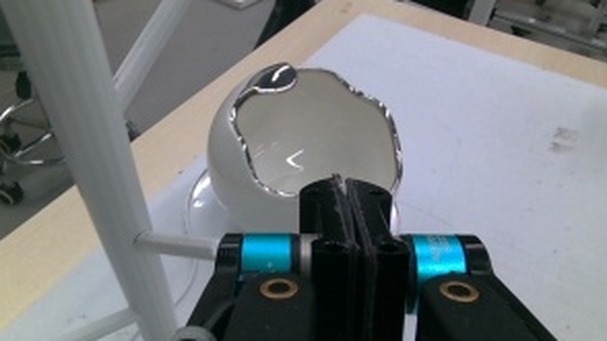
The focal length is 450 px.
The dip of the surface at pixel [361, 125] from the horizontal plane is 64°.
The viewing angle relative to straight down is 47°.
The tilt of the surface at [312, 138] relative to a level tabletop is 64°.
